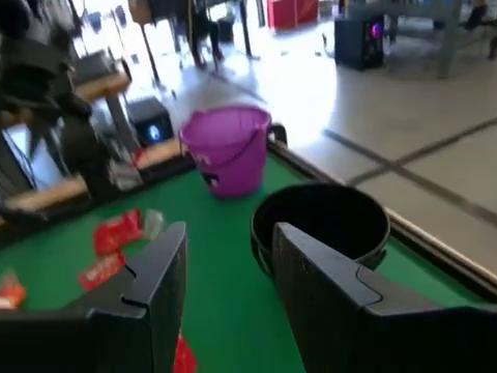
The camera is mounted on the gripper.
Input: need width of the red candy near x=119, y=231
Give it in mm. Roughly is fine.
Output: The true width of the red candy near x=119, y=231 is 91 mm.
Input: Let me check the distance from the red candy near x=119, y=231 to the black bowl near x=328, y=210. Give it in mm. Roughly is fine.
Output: The estimated distance from the black bowl near x=328, y=210 to the red candy near x=119, y=231 is 358 mm.
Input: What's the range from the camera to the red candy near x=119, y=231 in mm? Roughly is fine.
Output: Relative to the camera, the red candy near x=119, y=231 sits at a depth of 602 mm.
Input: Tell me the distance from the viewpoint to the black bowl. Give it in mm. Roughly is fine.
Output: The distance between the lens and the black bowl is 436 mm.
